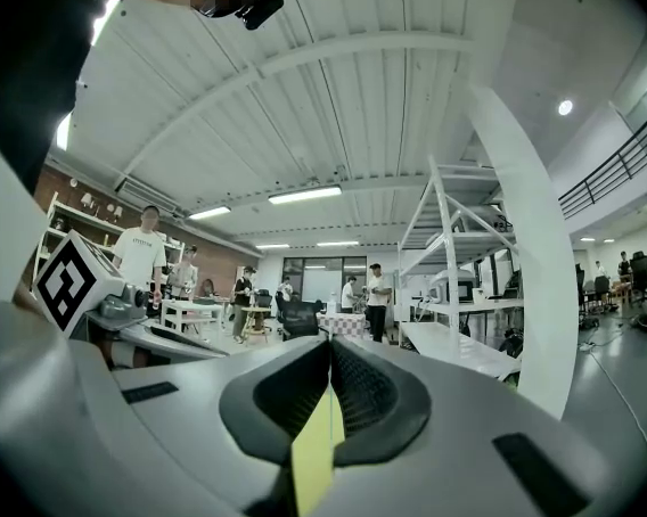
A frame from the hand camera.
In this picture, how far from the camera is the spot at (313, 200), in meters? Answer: 3.320
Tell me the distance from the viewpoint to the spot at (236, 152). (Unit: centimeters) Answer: 202.1
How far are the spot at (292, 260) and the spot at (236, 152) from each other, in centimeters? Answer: 334.1
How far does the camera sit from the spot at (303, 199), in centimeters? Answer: 328.7
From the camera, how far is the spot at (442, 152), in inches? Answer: 64.6
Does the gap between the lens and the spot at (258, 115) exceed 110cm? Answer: yes
